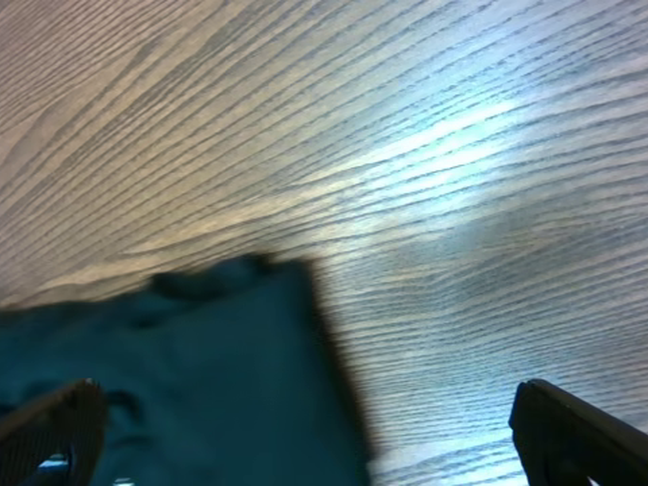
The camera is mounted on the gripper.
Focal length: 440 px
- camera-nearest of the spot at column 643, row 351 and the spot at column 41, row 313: the spot at column 643, row 351
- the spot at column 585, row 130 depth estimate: 20.3 cm
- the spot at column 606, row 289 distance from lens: 20.8 cm
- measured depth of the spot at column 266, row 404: 26.6 cm
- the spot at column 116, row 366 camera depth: 29.9 cm
